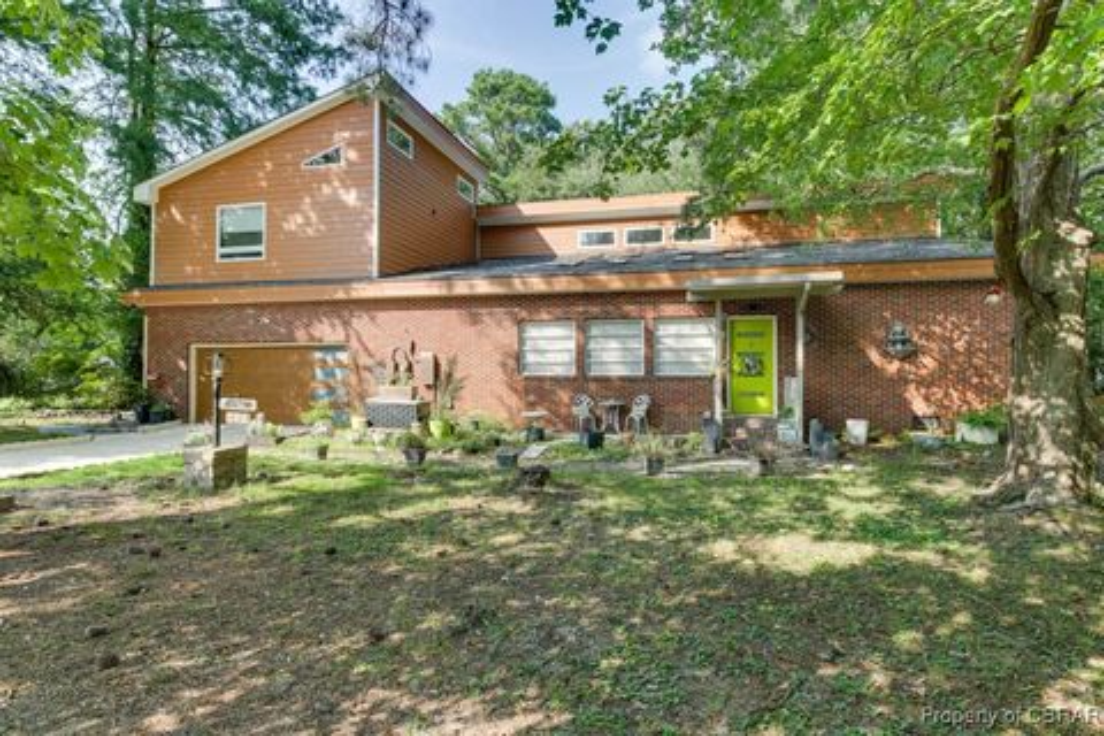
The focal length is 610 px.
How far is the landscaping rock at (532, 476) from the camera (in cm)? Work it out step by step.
Endpoints: (517, 476), (551, 476)
Real size ≈ 38.6 cm
Size in the image = 551 - 517 = 34 px
Depth = focal length · real size / size in the image = 610 · 38.6 / 34 = 692.5 cm
